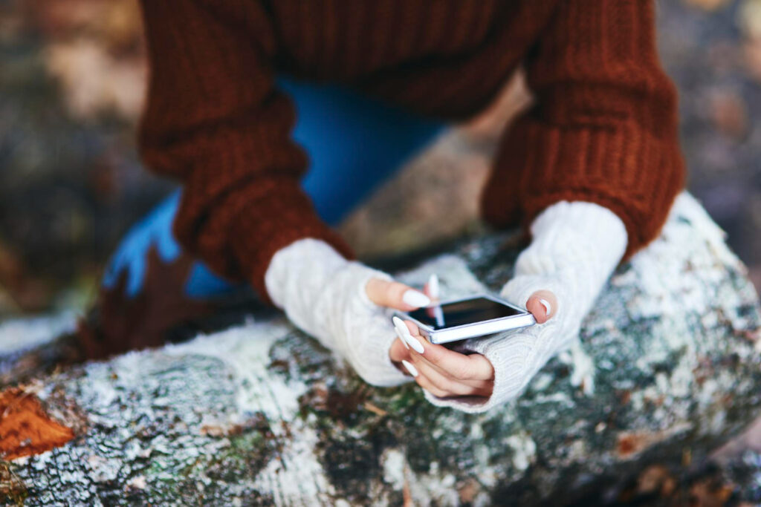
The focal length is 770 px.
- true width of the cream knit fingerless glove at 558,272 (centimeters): 7.1
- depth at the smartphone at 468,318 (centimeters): 61.1
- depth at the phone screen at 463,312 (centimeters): 63.2
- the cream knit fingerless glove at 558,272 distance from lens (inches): 26.6
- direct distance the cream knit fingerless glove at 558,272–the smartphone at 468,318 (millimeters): 114
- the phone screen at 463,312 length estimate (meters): 0.091
